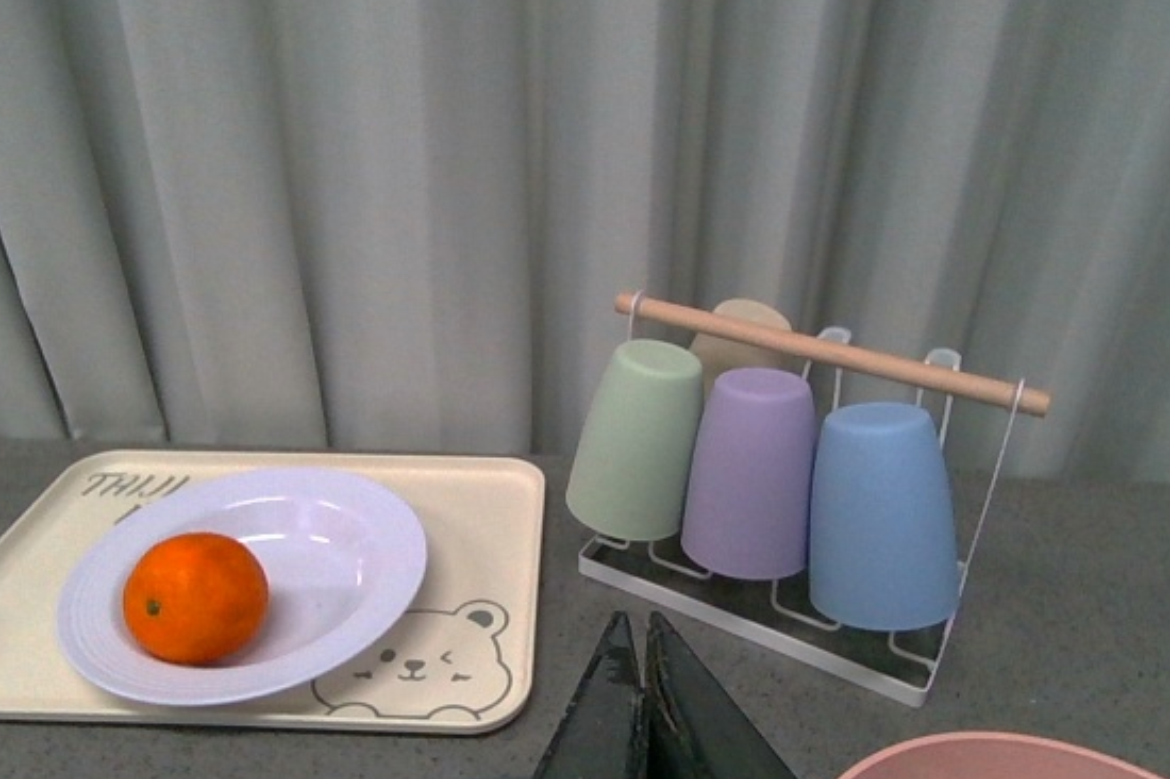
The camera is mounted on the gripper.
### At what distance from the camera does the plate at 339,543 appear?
23.6 inches

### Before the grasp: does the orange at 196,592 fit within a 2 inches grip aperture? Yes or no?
no

